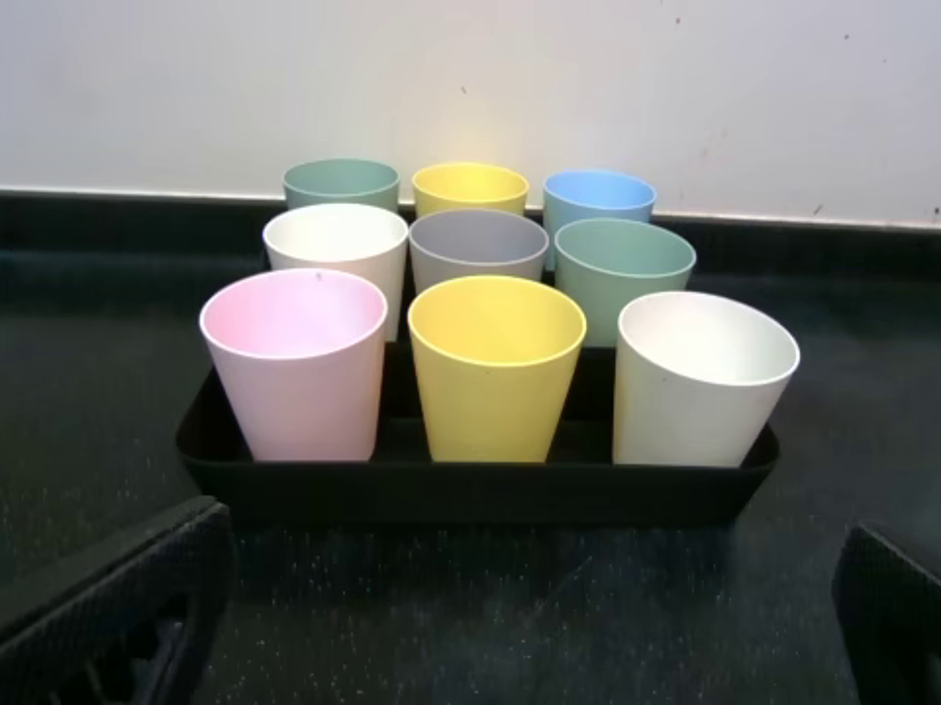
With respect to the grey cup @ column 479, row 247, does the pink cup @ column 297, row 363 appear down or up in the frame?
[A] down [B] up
[A] down

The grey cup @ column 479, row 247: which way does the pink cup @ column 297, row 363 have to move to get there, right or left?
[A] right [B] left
[A] right

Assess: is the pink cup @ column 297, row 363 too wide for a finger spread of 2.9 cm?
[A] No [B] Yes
[B] Yes

